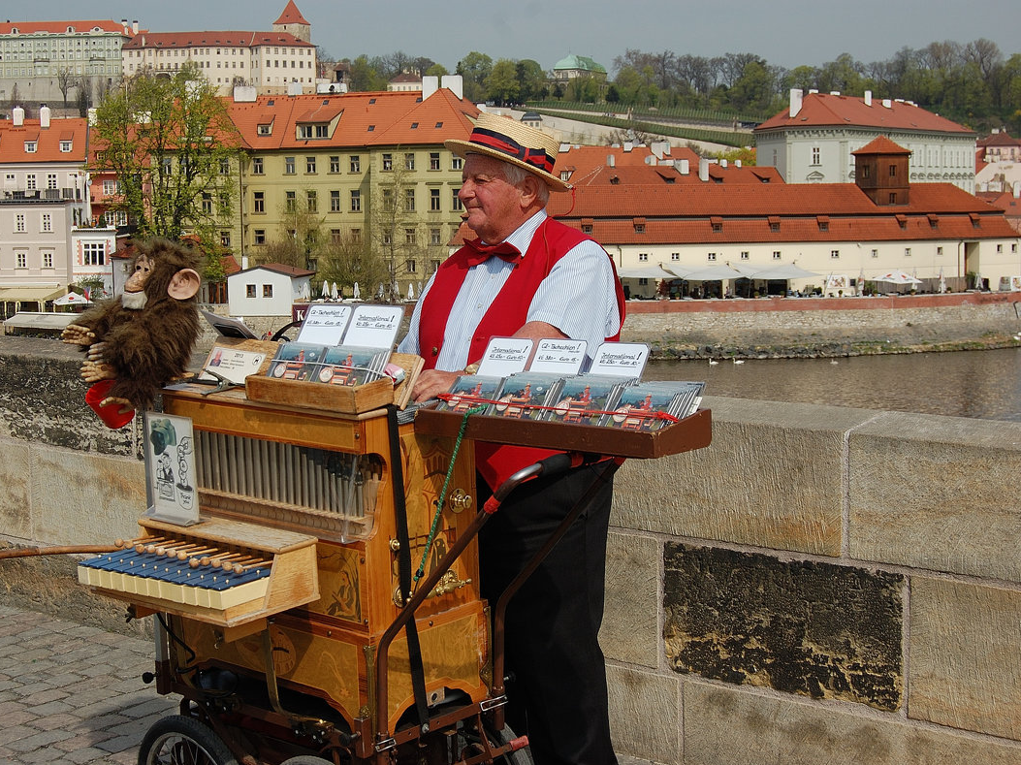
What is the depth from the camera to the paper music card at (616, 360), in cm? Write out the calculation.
Opposite edges: (594, 356), (646, 361)
Physical size across the line of sight ≈ 10.2 cm
Size in the image = √((646 − 594)² + (361 − 356)²) = 52 px
Focal length ≈ 1340 px
Depth = focal length × physical size ÷ size in the image = 1340 × 10.2 ÷ 52 = 262.8 cm
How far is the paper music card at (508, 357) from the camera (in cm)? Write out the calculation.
Opposite edges: (475, 373), (532, 341)
Physical size across the line of sight ≈ 13.3 cm
Size in the image = √((532 − 475)² + (373 − 341)²) = 65 px
Depth = focal length × physical size ÷ size in the image = 1340 × 13.3 ÷ 65 = 274.2 cm
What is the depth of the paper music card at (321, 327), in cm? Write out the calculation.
Opposite edges: (296, 340), (351, 305)
Physical size across the line of sight ≈ 14.1 cm
Size in the image = √((351 − 296)² + (340 − 305)²) = 65 px
Depth = focal length × physical size ÷ size in the image = 1340 × 14.1 ÷ 65 = 290.7 cm
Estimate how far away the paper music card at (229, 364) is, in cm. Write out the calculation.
Opposite edges: (199, 377), (266, 355)
Physical size across the line of sight ≈ 16.3 cm
Size in the image = √((266 − 199)² + (377 − 355)²) = 71 px
Depth = focal length × physical size ÷ size in the image = 1340 × 16.3 ÷ 71 = 307.6 cm
